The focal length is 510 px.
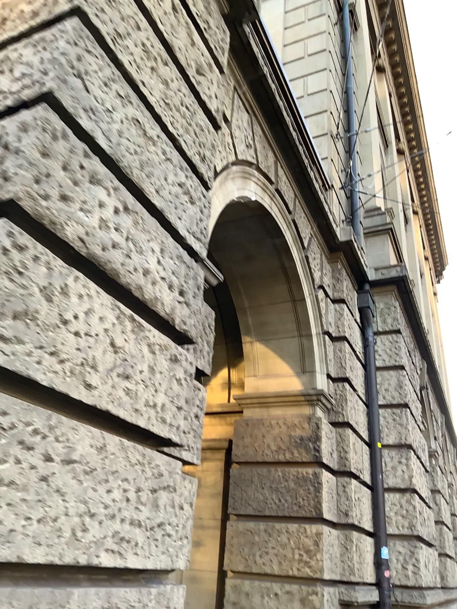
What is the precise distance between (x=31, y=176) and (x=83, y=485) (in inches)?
42.0

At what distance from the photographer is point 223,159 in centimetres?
372

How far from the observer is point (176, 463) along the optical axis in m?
2.37

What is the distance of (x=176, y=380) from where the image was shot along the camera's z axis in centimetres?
243

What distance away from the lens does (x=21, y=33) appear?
2.21 m

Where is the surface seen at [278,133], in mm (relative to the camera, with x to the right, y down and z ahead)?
(493, -1600, 4906)

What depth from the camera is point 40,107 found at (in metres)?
1.84

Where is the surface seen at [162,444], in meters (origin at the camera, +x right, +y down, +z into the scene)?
(-0.31, 0.69, 2.38)

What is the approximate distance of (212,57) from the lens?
3.44 m

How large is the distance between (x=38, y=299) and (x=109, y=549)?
3.02 feet

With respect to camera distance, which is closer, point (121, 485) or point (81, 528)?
point (81, 528)

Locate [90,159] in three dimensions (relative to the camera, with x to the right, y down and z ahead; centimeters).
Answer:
(-55, -55, 202)

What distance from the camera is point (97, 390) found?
1863 mm

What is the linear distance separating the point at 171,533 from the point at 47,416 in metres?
0.88

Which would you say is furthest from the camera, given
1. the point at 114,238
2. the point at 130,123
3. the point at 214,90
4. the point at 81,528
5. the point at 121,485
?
the point at 214,90

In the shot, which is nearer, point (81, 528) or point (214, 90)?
point (81, 528)

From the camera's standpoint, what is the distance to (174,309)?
244 centimetres

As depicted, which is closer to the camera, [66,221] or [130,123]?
[66,221]

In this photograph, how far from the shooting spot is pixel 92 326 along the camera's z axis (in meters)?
1.88

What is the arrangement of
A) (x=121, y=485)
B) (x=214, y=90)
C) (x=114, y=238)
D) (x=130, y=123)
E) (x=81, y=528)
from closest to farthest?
(x=81, y=528) → (x=121, y=485) → (x=114, y=238) → (x=130, y=123) → (x=214, y=90)

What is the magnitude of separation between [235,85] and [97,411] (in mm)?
3293

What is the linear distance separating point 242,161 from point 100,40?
2.13 meters

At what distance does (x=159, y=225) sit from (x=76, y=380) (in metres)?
0.94
